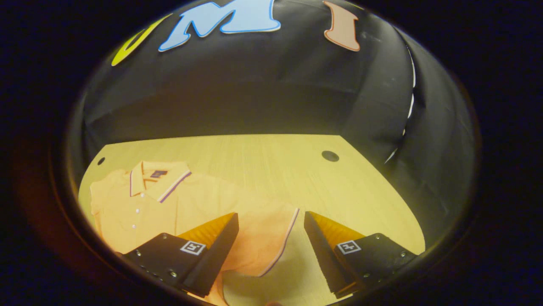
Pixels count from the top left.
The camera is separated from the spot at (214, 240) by 80 millimetres.
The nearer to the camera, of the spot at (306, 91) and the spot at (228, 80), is the spot at (228, 80).
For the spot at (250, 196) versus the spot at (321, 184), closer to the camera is the spot at (250, 196).
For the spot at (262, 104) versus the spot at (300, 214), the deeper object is the spot at (262, 104).
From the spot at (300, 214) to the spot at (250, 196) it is 94 millimetres.
